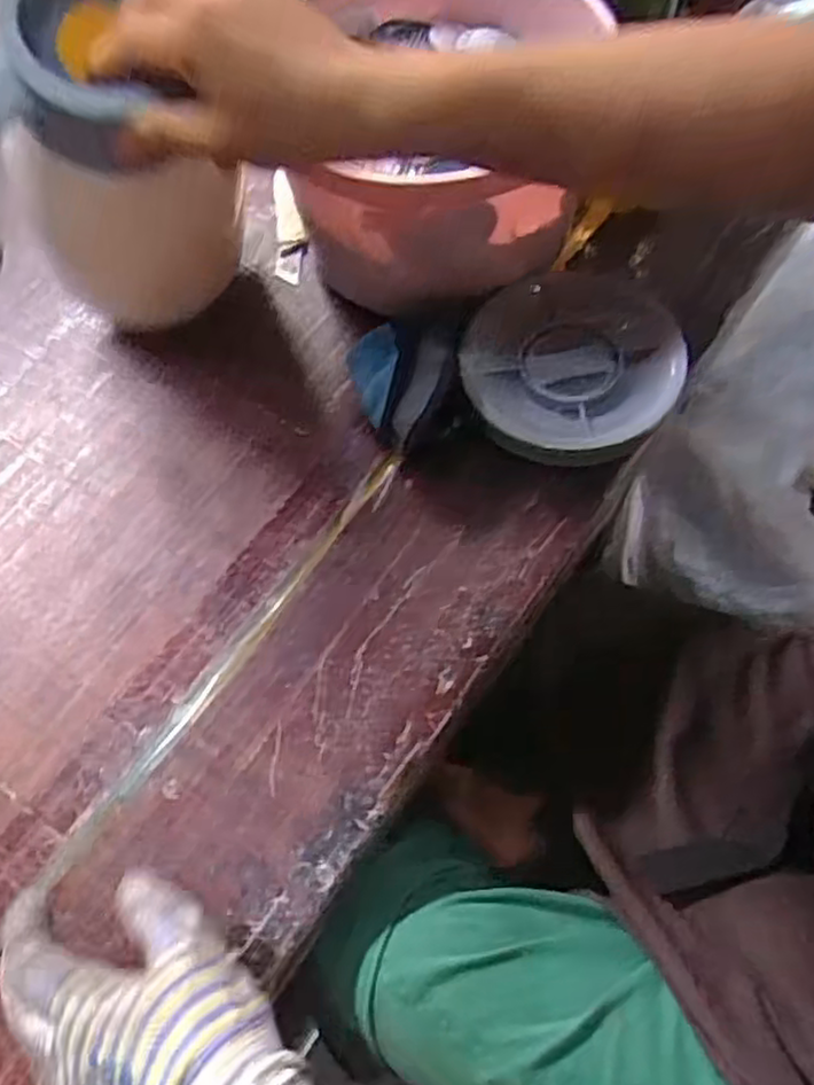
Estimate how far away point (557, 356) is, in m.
0.514
